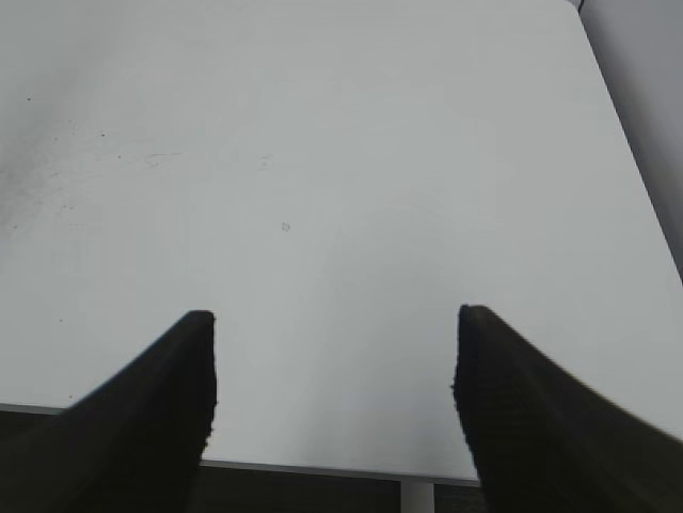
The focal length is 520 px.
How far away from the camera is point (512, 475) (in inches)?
3.53

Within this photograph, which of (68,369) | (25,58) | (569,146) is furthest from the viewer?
(25,58)

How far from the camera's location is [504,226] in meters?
0.437

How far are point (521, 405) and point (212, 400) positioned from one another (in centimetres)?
6.6

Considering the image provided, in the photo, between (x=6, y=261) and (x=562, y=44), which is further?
(x=562, y=44)

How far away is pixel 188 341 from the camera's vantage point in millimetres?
100

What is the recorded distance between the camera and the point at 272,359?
363mm

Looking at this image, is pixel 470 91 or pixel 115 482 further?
pixel 470 91

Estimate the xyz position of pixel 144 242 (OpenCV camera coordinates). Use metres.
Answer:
(-0.160, 0.004, 0.421)

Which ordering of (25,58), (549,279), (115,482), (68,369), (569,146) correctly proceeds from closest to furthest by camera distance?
1. (115,482)
2. (68,369)
3. (549,279)
4. (569,146)
5. (25,58)

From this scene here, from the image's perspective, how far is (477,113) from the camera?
0.522 m

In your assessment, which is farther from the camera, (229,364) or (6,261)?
(6,261)

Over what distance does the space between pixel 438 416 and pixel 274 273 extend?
15.8cm

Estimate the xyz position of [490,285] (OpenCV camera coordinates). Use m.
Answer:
(0.112, 0.037, 0.402)

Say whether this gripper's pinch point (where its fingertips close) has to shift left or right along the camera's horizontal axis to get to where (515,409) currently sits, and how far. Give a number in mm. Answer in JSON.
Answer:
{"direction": "right", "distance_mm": 30}

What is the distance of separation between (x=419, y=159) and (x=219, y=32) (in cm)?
29.0

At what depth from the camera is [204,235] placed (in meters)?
0.426

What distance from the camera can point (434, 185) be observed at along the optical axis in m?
0.463

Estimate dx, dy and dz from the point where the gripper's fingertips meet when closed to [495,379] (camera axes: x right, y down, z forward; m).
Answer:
(0.029, 0.000, -0.025)

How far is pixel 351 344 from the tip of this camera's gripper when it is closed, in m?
0.254

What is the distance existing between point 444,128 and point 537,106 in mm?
103

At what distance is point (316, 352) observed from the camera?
367 millimetres

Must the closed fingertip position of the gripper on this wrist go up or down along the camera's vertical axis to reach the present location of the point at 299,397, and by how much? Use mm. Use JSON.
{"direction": "down", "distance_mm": 80}

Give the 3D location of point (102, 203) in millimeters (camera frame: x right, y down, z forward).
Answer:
(-203, -28, 444)

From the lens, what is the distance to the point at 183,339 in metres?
0.100

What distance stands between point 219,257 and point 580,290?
0.914ft

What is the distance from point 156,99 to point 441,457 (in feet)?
1.377
